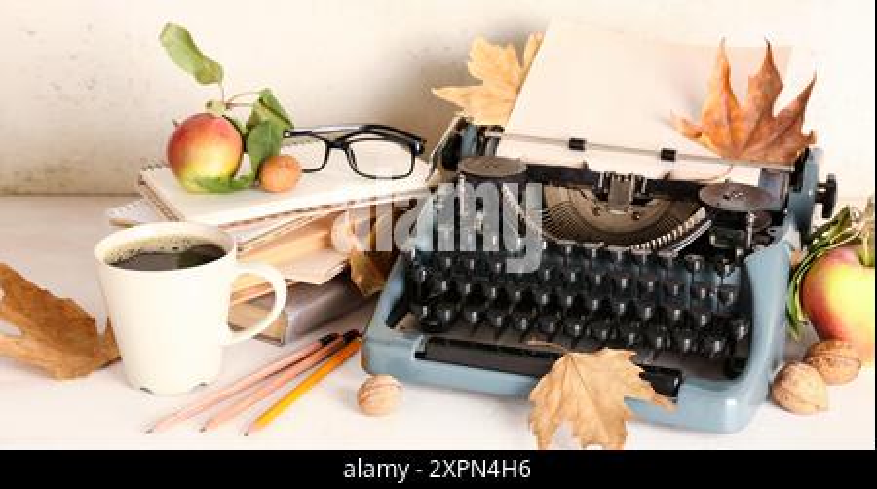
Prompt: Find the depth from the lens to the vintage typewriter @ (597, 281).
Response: 125.9cm

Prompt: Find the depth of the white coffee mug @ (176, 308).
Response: 120.1cm

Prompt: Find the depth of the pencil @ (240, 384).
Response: 123.2cm

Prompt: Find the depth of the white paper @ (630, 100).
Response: 141.0cm

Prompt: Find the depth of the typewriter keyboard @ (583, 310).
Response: 126.8cm

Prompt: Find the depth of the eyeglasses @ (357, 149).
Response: 144.3cm

